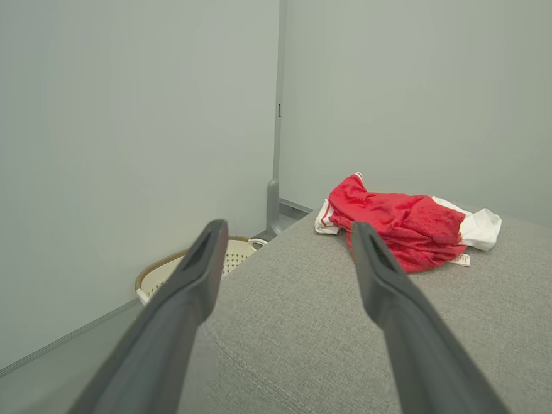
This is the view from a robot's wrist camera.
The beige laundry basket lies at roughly 80.5 centimetres from the camera.
